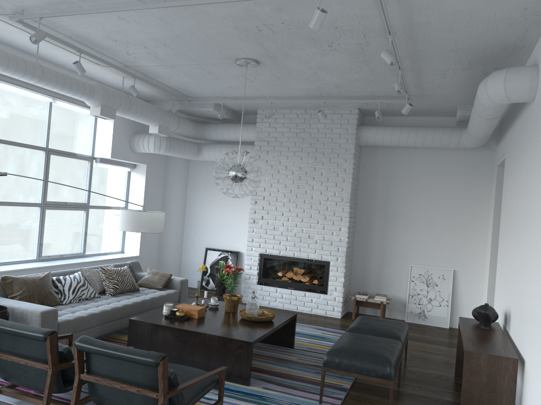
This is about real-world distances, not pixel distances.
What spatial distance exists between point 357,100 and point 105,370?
15.9 feet

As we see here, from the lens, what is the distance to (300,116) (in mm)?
7463

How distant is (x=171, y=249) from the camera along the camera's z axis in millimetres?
8626

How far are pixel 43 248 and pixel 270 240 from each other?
800 inches

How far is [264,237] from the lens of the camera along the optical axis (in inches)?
299

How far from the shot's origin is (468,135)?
6183mm

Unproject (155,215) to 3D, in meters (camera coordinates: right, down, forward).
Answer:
(-1.10, 0.12, 4.50)

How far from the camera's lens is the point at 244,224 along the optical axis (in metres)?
8.37

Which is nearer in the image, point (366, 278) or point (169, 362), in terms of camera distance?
point (169, 362)

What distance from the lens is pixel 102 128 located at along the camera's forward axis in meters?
7.28

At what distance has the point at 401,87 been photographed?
4854 mm

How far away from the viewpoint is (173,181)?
863 centimetres

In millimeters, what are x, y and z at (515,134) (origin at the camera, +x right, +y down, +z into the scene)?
(2592, -717, 4949)

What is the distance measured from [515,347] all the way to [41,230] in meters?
5.87

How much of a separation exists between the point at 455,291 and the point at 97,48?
19.6 feet

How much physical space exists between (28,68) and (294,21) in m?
2.84

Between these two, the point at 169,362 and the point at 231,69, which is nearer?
the point at 169,362

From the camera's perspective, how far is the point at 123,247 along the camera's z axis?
816 centimetres

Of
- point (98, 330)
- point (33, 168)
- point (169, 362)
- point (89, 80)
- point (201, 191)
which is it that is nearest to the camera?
point (169, 362)

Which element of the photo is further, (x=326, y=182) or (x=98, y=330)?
(x=326, y=182)

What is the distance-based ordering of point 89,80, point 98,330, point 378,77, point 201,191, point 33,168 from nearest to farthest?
1. point 98,330
2. point 378,77
3. point 89,80
4. point 201,191
5. point 33,168

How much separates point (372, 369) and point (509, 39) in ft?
9.98

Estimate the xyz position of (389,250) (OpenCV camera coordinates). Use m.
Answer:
(1.90, 0.77, 7.49)
